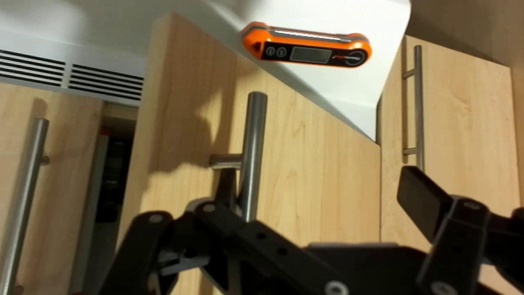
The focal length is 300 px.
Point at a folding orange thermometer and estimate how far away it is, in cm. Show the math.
Location: (275, 44)
Edge pixels: (242, 39), (371, 53)
Size in the image = sqrt((371 - 242)^2 + (53 - 39)^2) = 130 px
Physical size ≈ 15.3 cm
Distance = focal length * physical size / size in the image = 300 * 15.3 / 130 = 35.3 cm
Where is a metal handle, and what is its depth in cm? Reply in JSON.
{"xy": [415, 72], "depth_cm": 47.2}
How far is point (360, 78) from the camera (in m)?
0.423
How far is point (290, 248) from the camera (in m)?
0.086
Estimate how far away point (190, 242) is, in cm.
11.2
